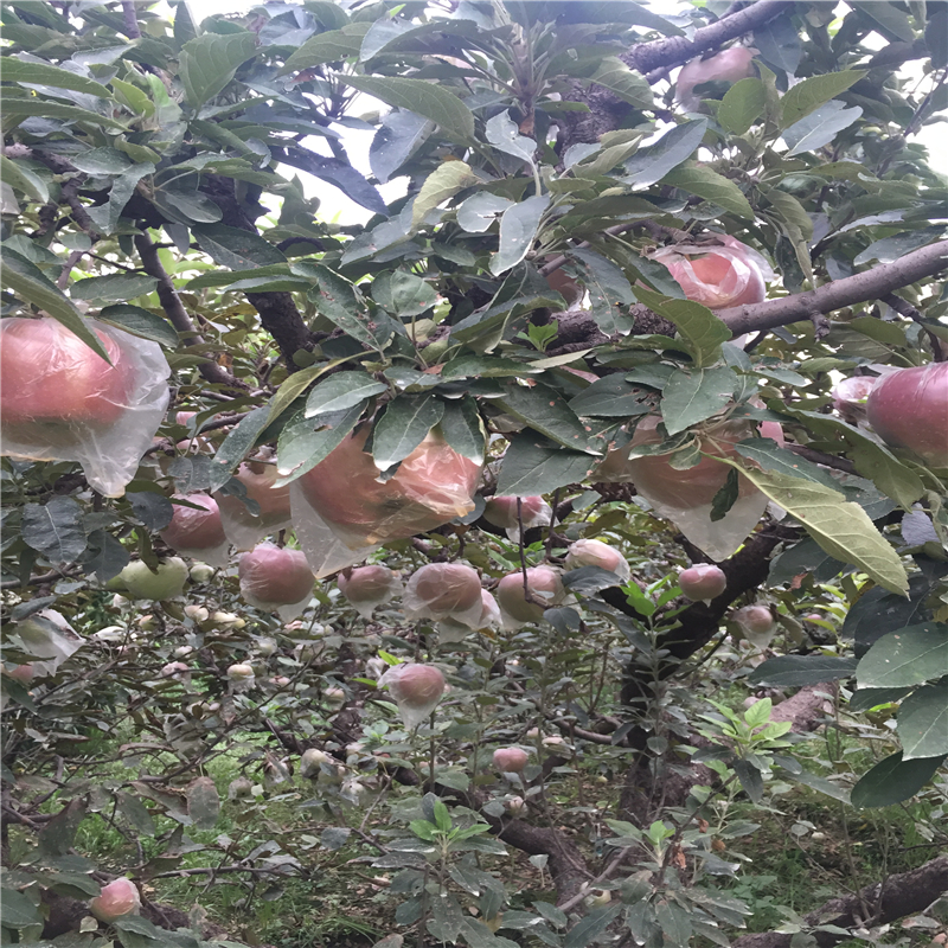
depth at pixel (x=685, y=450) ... 73 centimeters
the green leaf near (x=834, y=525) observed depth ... 69 centimeters
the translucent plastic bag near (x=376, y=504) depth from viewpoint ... 78 centimeters
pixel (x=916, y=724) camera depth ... 72 centimeters
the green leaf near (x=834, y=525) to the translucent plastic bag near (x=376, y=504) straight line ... 27 centimeters
